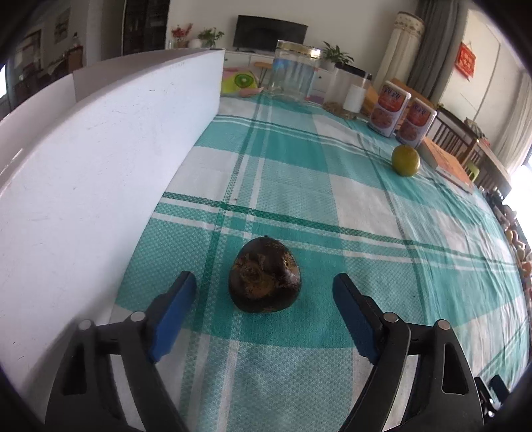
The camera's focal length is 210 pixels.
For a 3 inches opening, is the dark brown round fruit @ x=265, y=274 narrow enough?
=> yep
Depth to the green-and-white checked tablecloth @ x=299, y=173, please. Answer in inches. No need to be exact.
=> 8 inches or so.
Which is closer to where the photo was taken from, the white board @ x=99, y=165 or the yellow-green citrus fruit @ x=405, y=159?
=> The white board is closer to the camera.
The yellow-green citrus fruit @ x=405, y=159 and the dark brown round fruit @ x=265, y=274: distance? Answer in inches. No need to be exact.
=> It comes to 11 inches.
